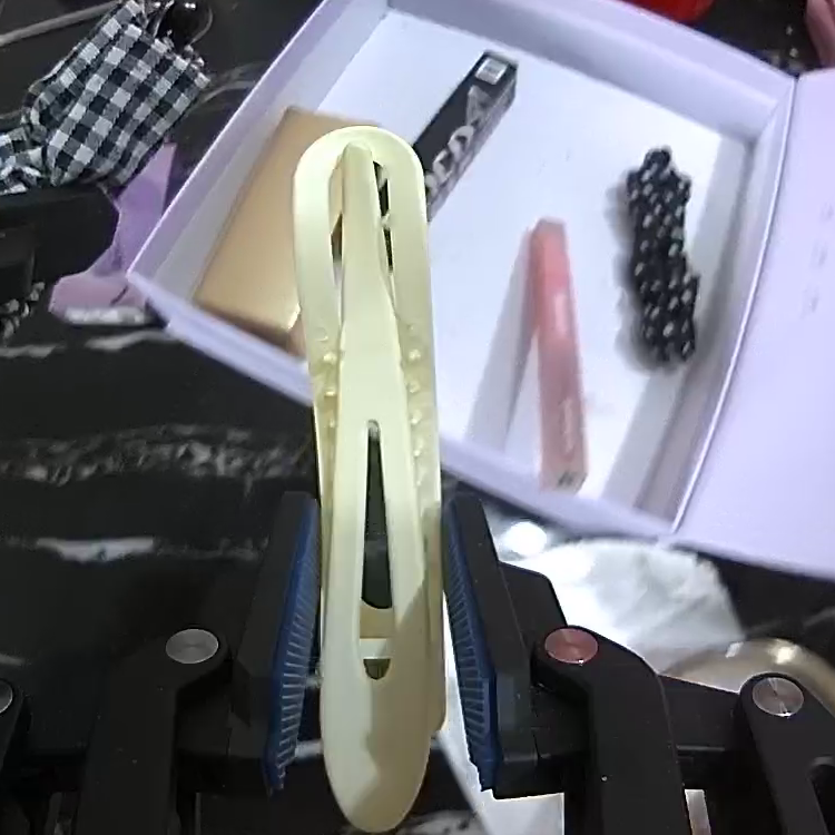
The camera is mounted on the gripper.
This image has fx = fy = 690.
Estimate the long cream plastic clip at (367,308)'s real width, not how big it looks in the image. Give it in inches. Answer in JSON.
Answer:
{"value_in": 0.8}
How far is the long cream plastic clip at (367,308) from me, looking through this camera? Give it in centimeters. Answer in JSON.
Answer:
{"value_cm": 10.9}
